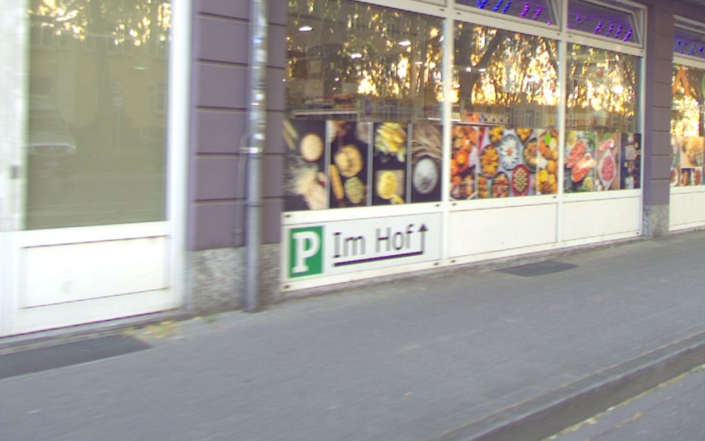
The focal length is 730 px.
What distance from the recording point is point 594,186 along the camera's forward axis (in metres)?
8.68

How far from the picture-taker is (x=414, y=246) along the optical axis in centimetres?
671

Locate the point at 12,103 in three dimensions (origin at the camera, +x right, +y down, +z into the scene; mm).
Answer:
(-2009, -666, 4318)

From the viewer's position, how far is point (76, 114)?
462cm

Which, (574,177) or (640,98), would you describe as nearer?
(574,177)

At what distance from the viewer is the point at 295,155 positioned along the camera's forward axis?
572 cm

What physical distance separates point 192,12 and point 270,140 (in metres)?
1.05

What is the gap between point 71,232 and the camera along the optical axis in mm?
4642

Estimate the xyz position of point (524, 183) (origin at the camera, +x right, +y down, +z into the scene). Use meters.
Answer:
(1.84, -0.39, 7.73)

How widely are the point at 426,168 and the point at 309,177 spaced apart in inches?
53.5

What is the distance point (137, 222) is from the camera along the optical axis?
4919mm

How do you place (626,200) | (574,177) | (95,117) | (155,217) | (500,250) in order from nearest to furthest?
(95,117), (155,217), (500,250), (574,177), (626,200)

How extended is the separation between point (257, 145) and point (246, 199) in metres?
0.39

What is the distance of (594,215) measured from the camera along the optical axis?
8.76 metres

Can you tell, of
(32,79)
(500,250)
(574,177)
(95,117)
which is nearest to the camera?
(32,79)

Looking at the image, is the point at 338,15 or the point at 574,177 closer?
the point at 574,177

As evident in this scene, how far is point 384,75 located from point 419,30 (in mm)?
9110

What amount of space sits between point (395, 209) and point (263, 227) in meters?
1.56

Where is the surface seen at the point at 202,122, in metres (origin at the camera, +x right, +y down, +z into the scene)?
(-1.03, -0.66, 5.02)

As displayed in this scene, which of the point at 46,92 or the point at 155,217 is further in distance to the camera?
the point at 155,217

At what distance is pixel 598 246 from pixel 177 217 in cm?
544

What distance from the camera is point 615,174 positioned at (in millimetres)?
8998

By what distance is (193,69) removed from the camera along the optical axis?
502 cm
